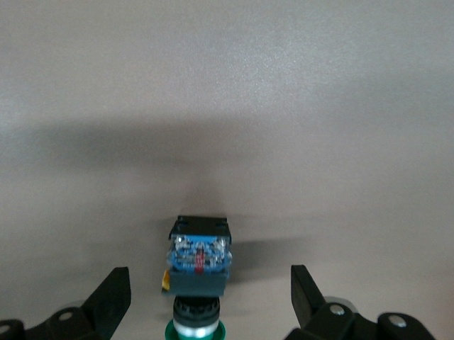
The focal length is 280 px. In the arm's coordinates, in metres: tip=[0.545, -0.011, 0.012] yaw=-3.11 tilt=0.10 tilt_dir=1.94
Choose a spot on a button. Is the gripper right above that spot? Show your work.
Button: at (198, 265)
Going straight down, the gripper lands at: (210, 270)
Gap right in the picture ≈ -0.007 m
Gap up in the picture ≈ 0.007 m
Picture right, in the arm's axes = (cos(yaw), sin(yaw)) = (cos(-3.11), sin(-3.11)) = (-1.000, -0.032)
Picture up, in the arm's axes = (-sin(yaw), cos(yaw)) = (0.032, -1.000)
Move = gap right · picture right + gap up · picture up = -0.007 · (-1.000, -0.032) + 0.007 · (0.032, -1.000) = (0.007, -0.007) m
Goal = tip + move = (0.545, -0.011) + (0.007, -0.007) = (0.552, -0.018) m
Length of the move = √(0.007² + (-0.007)²) = 0.010 m
Lined up (within 0.02 m)? 0.010 < 0.02, so yes
